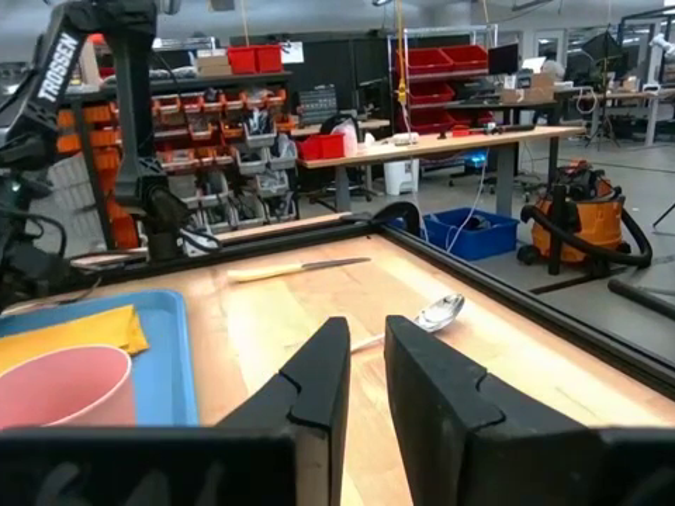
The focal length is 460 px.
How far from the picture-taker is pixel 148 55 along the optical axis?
663 millimetres

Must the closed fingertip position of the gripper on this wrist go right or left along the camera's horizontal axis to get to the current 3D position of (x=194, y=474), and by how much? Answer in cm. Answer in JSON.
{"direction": "left", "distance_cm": 1.7}

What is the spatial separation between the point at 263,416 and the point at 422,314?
1.481 ft

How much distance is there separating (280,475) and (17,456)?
0.021 metres

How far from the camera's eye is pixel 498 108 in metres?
3.381

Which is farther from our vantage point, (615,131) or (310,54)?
(615,131)

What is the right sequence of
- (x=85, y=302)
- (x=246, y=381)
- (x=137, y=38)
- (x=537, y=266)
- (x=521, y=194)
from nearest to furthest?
(x=246, y=381), (x=85, y=302), (x=137, y=38), (x=537, y=266), (x=521, y=194)

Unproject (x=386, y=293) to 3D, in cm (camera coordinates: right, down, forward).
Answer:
(6.0, 5.1, 58.0)

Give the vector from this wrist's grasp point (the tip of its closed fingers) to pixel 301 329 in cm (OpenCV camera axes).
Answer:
(-4.6, 6.6, 39.6)

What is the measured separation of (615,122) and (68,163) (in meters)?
4.922

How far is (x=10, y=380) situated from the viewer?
24.6 cm

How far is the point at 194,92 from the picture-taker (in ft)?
6.383

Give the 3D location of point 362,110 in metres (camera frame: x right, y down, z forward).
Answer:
(0.187, -1.108, 3.555)

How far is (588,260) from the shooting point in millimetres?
2319

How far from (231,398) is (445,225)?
2.371 m

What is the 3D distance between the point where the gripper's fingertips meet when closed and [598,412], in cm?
32.4

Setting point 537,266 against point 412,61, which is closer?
point 537,266

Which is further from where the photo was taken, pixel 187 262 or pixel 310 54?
pixel 310 54

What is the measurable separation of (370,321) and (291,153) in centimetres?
170.1

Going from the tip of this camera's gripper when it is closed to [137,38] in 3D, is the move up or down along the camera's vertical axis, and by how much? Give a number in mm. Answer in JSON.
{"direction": "up", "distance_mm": 327}

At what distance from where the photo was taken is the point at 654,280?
7.092 ft

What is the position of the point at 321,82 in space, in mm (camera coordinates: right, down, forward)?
(-128, -1314, 3507)

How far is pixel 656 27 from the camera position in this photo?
14.610 feet

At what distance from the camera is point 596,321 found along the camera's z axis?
1900 mm

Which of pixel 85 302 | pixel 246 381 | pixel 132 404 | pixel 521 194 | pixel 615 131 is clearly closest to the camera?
pixel 132 404

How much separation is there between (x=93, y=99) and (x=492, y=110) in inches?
106.00

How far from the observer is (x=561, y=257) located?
237.5 cm
